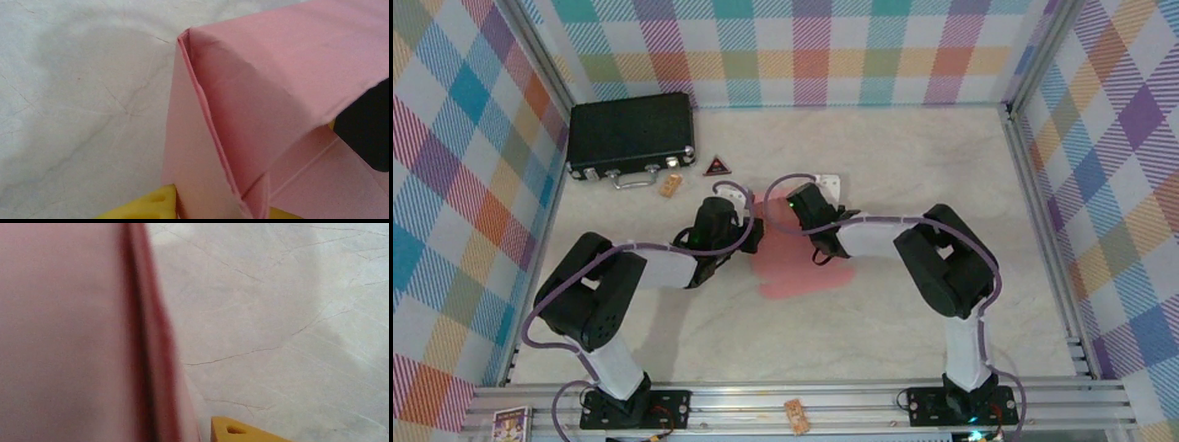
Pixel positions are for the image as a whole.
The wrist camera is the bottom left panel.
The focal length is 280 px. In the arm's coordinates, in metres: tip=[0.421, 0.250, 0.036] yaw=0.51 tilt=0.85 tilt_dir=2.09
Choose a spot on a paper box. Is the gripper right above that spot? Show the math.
Paper box: pixel (47, 357)
Spot straight below the gripper: (195, 434)
Gap right in the picture ≈ -0.067 m
Gap up in the picture ≈ 0.033 m
Picture right, in the arm's axes = (cos(yaw), sin(yaw)) = (cos(0.51), sin(0.51)) = (0.873, 0.488)
Picture up, in the arm's axes = (-sin(yaw), cos(yaw)) = (-0.488, 0.873)
Move = gap right × picture right + gap up × picture up = -0.067 × (0.873, 0.488) + 0.033 × (-0.488, 0.873) = (-0.075, -0.004) m
Goal = tip + move = (0.421, 0.250) + (-0.075, -0.004) = (0.346, 0.246) m
Distance to move = √((-0.075)² + (-0.004)²) = 0.075 m
Lined up (within 0.02 m)? 0.075 ≥ 0.02, so no
